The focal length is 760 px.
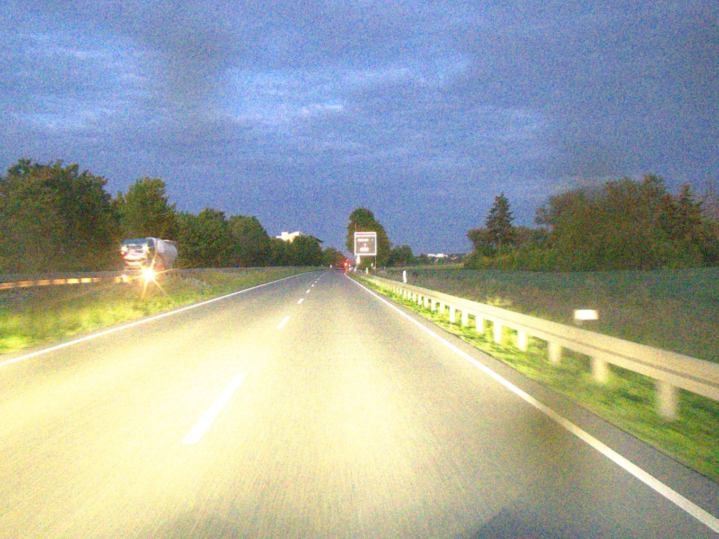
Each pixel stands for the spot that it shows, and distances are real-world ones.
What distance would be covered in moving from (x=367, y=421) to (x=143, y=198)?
75985 millimetres

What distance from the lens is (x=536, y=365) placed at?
1188 cm

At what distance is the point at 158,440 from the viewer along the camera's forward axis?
669 cm

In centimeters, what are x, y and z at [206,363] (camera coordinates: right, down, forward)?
(-239, 139, 1186)

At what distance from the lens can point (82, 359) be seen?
12.1 meters

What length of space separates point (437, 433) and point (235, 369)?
487cm

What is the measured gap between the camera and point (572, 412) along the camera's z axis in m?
8.13

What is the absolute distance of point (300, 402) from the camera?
8665 millimetres

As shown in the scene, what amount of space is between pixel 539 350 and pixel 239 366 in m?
5.46

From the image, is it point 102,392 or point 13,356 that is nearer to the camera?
point 102,392

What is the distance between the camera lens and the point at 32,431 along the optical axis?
6955 millimetres

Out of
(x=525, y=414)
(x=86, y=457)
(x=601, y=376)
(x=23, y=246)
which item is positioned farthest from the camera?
(x=23, y=246)

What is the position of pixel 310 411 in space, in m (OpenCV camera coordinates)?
(-0.53, 1.43, 8.12)

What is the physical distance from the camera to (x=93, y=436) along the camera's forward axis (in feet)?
22.1

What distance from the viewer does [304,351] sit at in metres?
13.7

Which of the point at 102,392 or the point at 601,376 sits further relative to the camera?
the point at 601,376

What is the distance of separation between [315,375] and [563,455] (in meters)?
5.15

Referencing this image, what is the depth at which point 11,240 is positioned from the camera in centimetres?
5007

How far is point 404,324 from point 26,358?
34.1ft

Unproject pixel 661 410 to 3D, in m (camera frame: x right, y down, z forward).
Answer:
(3.19, 1.41, 8.12)

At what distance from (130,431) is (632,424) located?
192 inches

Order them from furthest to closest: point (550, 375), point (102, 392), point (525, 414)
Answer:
point (550, 375)
point (102, 392)
point (525, 414)

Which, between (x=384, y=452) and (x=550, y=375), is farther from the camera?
(x=550, y=375)
